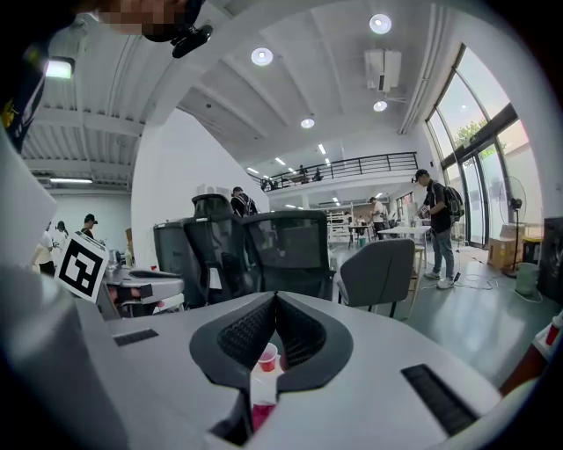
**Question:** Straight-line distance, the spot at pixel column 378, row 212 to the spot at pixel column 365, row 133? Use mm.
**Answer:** approx. 3737 mm

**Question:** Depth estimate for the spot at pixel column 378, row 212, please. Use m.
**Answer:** approx. 3.279 m

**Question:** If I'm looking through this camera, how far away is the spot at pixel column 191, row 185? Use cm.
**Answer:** approx. 206.2 cm

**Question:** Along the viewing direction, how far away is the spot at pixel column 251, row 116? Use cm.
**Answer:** approx. 419.0 cm

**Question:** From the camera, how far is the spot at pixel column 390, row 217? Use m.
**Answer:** approx. 3.451 m

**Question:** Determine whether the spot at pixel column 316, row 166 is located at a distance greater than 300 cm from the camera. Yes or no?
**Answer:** yes

